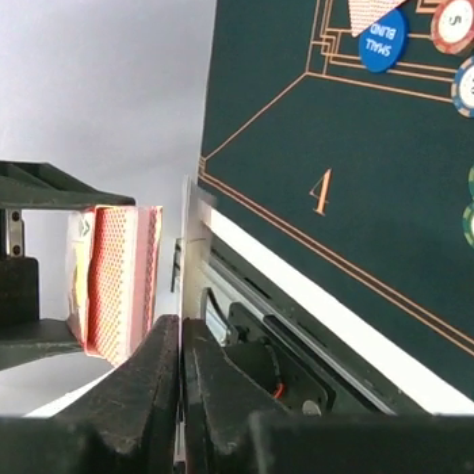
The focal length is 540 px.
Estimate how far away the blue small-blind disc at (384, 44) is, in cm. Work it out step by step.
Actual size ≈ 4.4 cm
Edge pixels: (362, 60), (407, 28)
Size in the image = sqrt((407 - 362)^2 + (60 - 28)^2) = 55 px
Depth = focal length * actual size / size in the image = 540 * 4.4 / 55 = 43.2 cm
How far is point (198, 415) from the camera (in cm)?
8.3
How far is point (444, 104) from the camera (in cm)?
37.2
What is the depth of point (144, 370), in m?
0.10
